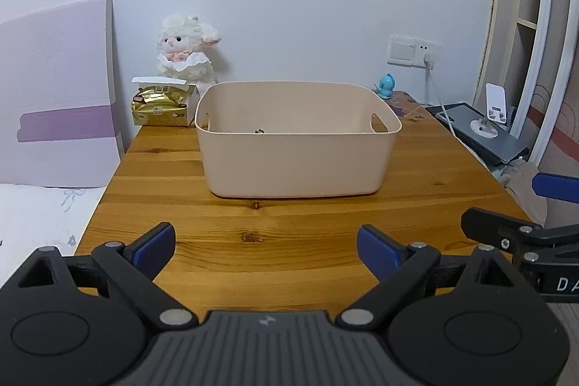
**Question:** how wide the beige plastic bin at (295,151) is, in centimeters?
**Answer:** 27 centimeters

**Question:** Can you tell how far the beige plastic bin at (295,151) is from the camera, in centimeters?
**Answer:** 40 centimeters

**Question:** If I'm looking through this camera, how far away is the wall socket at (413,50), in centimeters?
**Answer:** 85 centimeters

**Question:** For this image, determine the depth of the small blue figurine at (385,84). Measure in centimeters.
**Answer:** 83 centimeters

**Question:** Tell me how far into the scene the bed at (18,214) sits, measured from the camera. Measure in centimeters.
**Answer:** 72 centimeters

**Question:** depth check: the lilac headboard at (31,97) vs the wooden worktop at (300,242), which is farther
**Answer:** the lilac headboard

